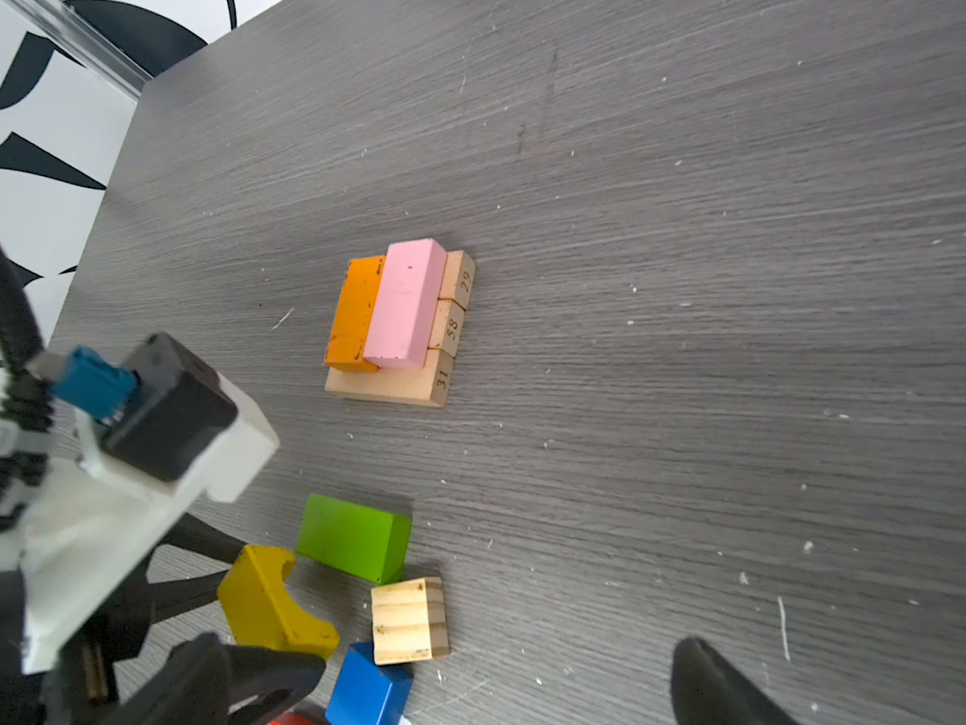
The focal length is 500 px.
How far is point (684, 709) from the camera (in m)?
0.088
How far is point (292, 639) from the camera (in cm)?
20.9
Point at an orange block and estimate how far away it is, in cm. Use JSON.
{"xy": [355, 316], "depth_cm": 26.4}
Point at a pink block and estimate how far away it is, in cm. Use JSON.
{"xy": [405, 302], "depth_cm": 24.5}
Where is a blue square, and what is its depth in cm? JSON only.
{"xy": [372, 697], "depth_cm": 20.8}
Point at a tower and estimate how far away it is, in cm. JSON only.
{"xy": [392, 383], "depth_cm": 25.4}
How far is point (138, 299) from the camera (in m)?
0.487
